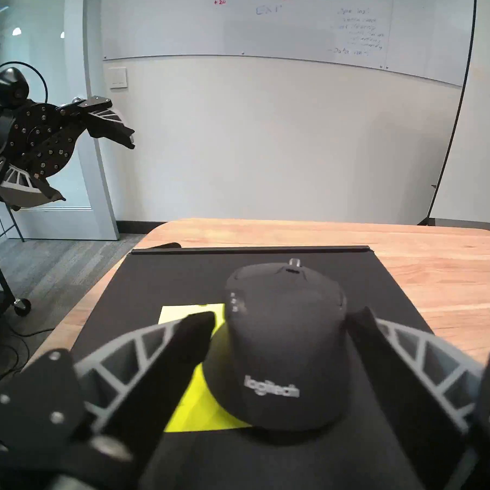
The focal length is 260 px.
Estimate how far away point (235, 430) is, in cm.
10.1
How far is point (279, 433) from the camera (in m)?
0.101
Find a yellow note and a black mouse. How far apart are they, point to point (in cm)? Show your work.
Yellow note: pixel (198, 412), depth ≈ 10.6 cm
Black mouse: pixel (276, 365), depth ≈ 9.8 cm
Gap across the image ≈ 4.3 cm
Depth gap = 10.6 - 9.8 = 0.8 cm
Distance = √(gap across the image² + depth gap²) = √(4.3² + 0.8²) = 4.4 cm
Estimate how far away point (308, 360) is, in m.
0.100
